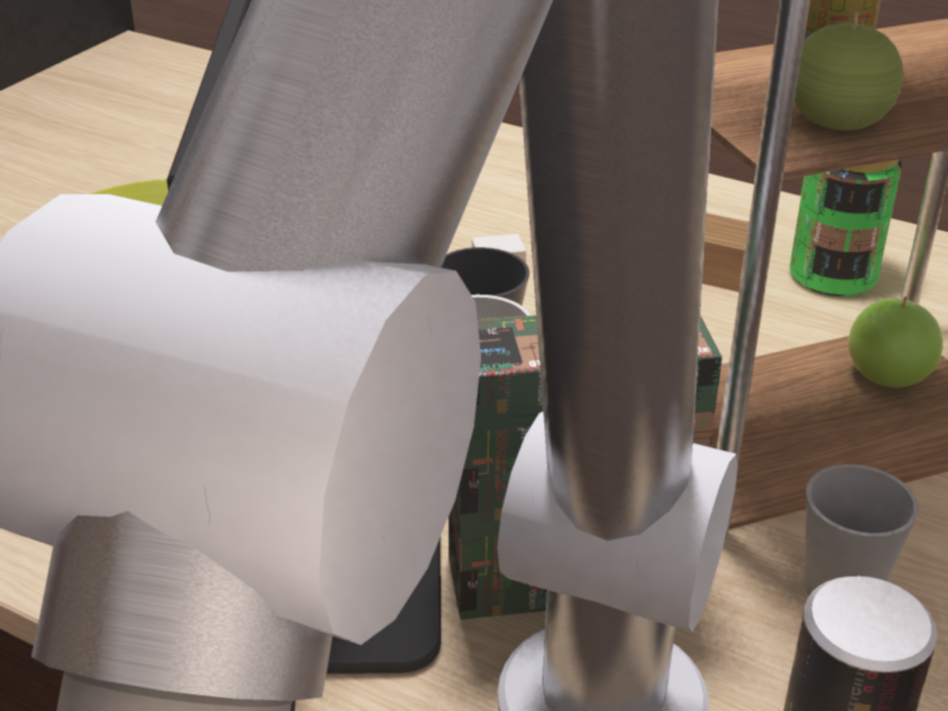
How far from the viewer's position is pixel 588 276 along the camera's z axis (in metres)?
0.556

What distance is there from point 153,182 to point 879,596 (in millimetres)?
845

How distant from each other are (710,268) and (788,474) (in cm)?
28.5

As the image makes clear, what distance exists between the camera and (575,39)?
47.2 cm

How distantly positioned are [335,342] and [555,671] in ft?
1.693

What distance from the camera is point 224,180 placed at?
1.089 ft

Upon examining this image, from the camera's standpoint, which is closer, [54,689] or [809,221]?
[809,221]

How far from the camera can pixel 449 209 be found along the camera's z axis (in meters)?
0.352

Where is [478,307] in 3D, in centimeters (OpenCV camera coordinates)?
(0.4, -3.8, 108.3)

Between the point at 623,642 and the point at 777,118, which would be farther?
the point at 777,118

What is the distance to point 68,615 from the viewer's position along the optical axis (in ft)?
1.064

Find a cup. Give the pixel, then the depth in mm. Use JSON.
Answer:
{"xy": [857, 511], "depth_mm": 935}

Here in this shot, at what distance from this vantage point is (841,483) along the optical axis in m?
0.926

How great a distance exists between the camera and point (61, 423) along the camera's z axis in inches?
12.58

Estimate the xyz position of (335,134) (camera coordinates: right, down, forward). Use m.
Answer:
(-0.034, -0.054, 0.329)

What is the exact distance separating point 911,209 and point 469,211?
6.052 feet

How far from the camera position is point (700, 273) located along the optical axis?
0.586 m

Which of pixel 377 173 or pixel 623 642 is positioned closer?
pixel 377 173
